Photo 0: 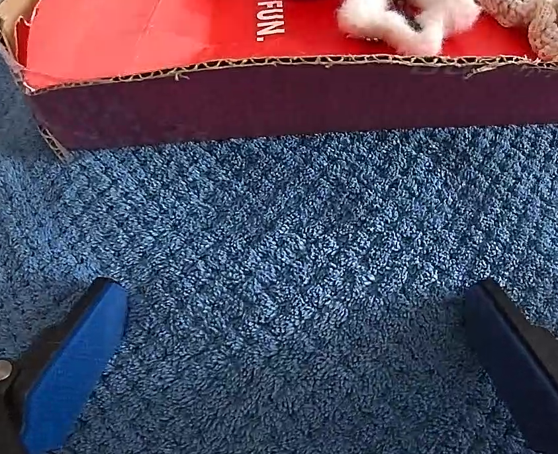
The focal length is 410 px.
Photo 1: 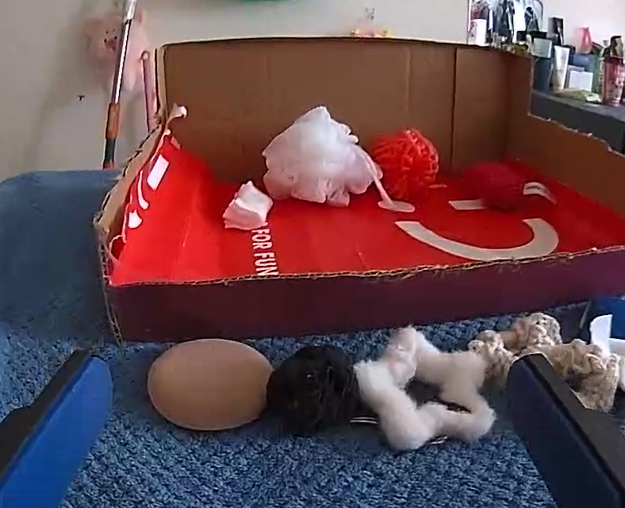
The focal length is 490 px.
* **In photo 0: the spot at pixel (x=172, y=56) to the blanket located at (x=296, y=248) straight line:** 9.7cm
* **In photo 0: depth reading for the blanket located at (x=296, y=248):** 11.9cm
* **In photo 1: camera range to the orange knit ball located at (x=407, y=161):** 40.6cm
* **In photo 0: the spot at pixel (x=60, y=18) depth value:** 11.8cm
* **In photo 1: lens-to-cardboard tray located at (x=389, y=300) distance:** 23.7cm
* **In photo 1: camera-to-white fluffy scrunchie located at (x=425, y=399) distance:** 20.1cm
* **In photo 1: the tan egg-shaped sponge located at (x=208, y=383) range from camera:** 19.6cm
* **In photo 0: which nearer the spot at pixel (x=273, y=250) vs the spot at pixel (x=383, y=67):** the spot at pixel (x=383, y=67)
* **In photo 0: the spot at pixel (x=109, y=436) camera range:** 9.1cm
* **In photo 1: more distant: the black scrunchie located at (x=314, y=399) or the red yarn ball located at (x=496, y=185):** the red yarn ball
